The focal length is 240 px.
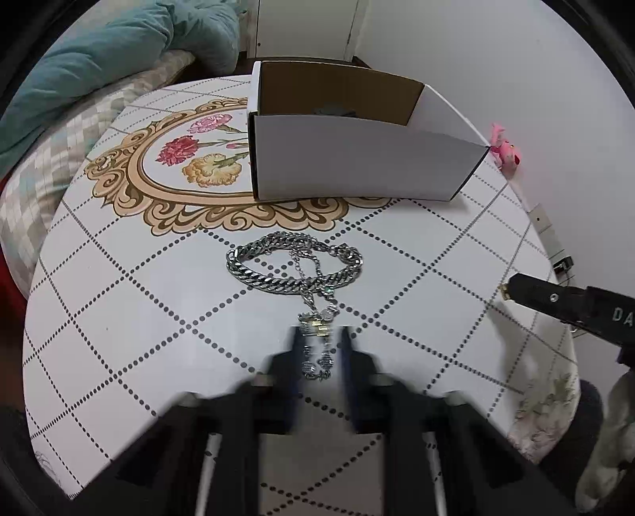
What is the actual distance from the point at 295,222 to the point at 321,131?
2.57 inches

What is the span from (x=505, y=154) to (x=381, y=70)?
1294 millimetres

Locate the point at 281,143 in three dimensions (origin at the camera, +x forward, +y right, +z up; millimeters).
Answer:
(127, -22, 74)

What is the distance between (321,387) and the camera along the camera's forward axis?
0.396 ft

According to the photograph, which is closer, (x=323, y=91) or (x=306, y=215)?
(x=306, y=215)

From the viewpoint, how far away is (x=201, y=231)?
0.497ft

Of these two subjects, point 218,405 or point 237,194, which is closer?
point 218,405

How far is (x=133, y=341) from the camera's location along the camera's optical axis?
0.366ft

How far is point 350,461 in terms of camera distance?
10.4 cm

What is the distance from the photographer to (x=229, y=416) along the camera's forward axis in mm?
61

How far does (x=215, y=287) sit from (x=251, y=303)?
0.080 feet

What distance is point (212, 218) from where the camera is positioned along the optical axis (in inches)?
6.18

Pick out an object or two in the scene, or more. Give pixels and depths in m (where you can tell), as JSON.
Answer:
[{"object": "heavy silver chain necklace", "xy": [294, 262]}, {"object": "open white cardboard box", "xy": [357, 158], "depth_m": 0.148}, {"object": "white dotted tablecloth", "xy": [119, 318], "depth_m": 0.115}]

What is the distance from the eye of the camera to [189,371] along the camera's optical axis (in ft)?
0.369

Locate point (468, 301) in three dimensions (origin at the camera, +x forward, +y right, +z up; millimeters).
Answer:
(159, 113, -24)

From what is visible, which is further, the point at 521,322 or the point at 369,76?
the point at 369,76

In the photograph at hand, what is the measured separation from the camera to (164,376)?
4.23 inches

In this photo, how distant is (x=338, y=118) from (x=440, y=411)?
0.476 feet
